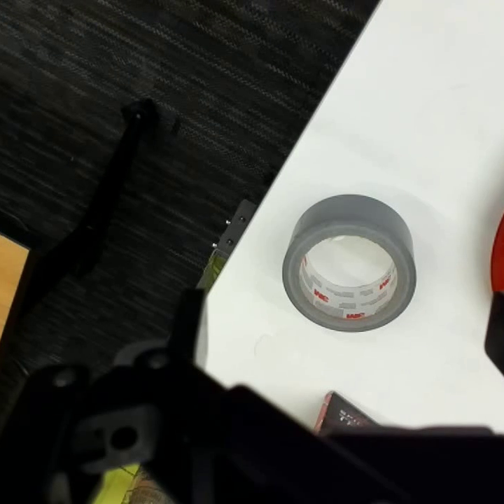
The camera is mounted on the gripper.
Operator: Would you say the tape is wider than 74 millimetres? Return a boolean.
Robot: True
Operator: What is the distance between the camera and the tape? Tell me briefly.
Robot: Its depth is about 448 millimetres.
